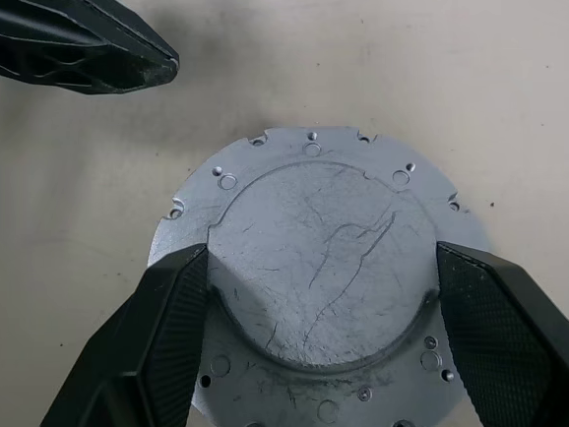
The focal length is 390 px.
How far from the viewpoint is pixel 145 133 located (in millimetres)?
161

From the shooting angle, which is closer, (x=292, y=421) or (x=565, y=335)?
(x=565, y=335)

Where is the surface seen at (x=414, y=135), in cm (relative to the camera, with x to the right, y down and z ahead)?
(5.2, -3.1, 15.7)

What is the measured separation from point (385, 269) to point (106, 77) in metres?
0.10

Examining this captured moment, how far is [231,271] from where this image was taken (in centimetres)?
9.4

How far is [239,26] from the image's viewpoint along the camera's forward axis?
18.2 centimetres

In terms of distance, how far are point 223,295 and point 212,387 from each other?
0.02m

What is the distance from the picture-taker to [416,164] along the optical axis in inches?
4.35

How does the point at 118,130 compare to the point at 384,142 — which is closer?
the point at 384,142

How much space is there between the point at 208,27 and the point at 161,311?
15.8cm

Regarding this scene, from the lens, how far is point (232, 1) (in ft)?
0.62

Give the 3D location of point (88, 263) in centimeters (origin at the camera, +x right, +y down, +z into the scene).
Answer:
(-7.1, 1.8, 13.9)

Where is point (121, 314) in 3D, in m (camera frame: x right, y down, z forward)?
(-0.028, 0.017, 0.066)

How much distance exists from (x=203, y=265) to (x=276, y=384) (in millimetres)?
31

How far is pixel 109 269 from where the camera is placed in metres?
0.14

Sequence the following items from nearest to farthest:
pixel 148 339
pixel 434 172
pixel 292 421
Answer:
pixel 148 339 → pixel 292 421 → pixel 434 172

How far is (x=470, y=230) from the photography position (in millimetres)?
103

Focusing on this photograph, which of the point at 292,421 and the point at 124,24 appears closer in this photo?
the point at 292,421

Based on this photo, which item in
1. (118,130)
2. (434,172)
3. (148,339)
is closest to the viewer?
(148,339)

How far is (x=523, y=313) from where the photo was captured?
6.6 cm

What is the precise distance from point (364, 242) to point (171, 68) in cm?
7.6

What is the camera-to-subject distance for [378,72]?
0.17 metres

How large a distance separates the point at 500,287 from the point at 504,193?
86 millimetres
